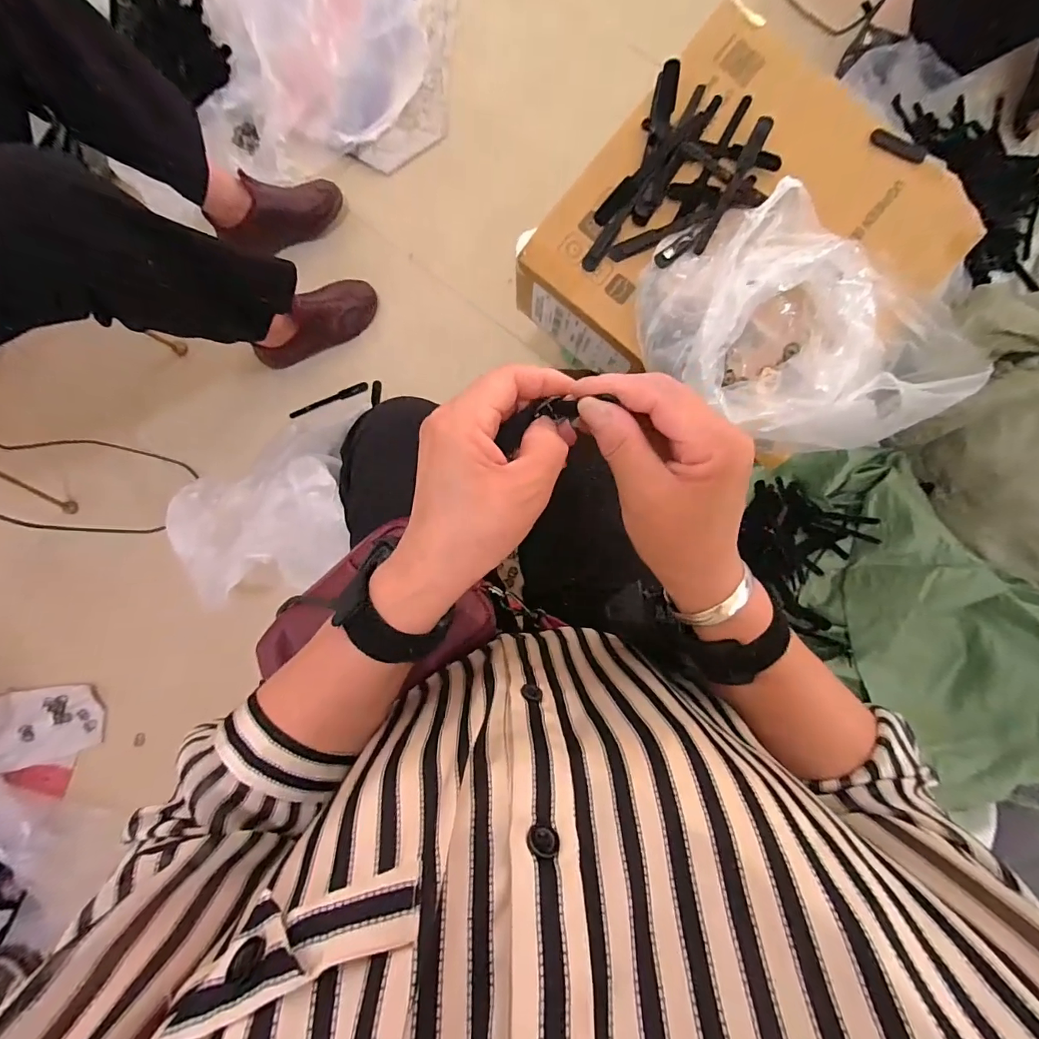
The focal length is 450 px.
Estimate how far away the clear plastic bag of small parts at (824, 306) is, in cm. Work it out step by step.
Edge pixels: (721, 221), (945, 411)
Real size ≈ 29.3 cm
Size in pixels = sqrt((945 - 721)^2 + (411 - 221)^2) = 294 px
Depth = focal length * real size / size in pixels = 450 * 29.3 / 294 = 44.8 cm
